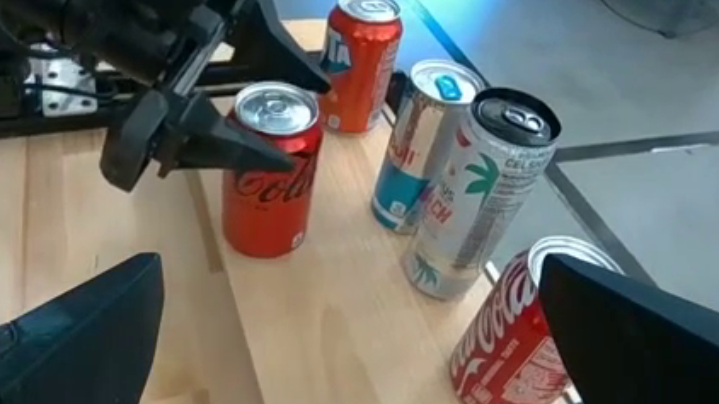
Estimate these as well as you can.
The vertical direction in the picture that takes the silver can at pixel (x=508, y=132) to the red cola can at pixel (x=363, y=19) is up.
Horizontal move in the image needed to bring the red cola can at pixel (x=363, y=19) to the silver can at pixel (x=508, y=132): right.
